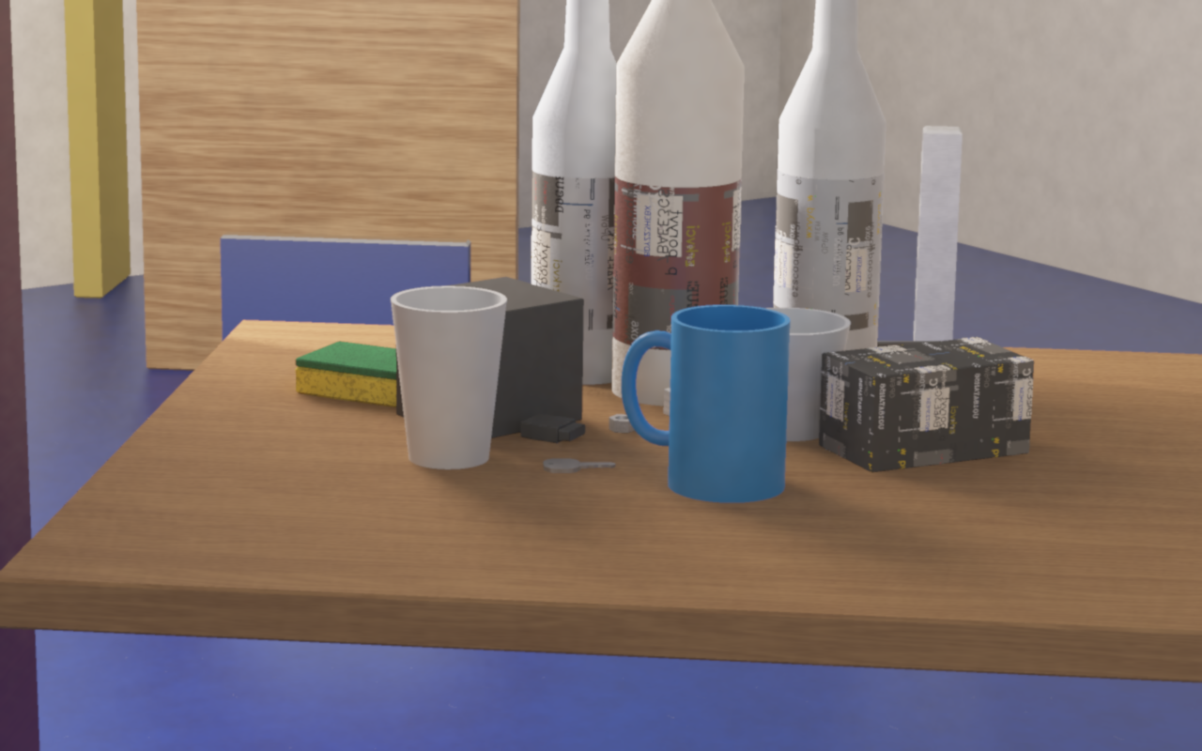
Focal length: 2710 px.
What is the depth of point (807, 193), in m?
1.922
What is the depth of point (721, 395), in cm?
165.2
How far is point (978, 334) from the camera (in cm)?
482.2
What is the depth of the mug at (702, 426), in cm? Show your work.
Real size ≈ 12.6 cm
Endpoints: (700, 500), (707, 306)
Apparent size = sqrt((707 - 700)^2 + (500 - 306)^2) = 194 px
Depth = focal length * real size / apparent size = 2710 * 12.6 / 194 = 176.0 cm
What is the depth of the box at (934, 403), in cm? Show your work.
Real size ≈ 13.8 cm
Endpoints: (820, 415), (1031, 394)
Apparent size = sqrt((1031 - 820)^2 + (415 - 394)^2) = 212 px
Depth = focal length * real size / apparent size = 2710 * 13.8 / 212 = 176.4 cm
